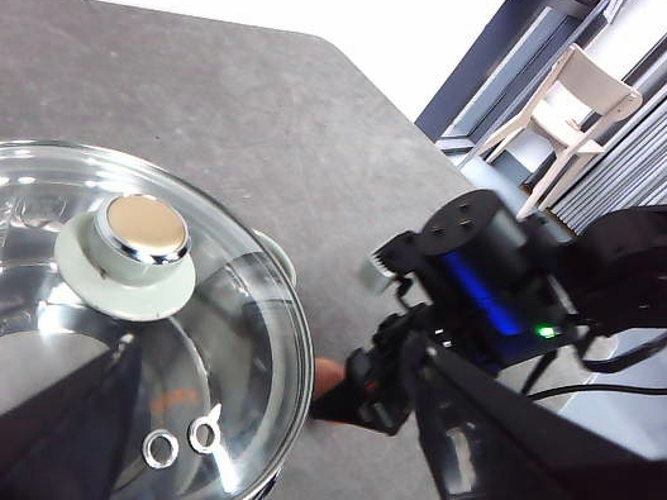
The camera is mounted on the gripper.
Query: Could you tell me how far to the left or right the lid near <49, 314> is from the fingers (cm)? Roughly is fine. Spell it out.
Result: Left fifteen centimetres
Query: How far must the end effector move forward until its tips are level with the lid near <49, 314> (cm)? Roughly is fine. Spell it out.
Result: Twenty-three centimetres
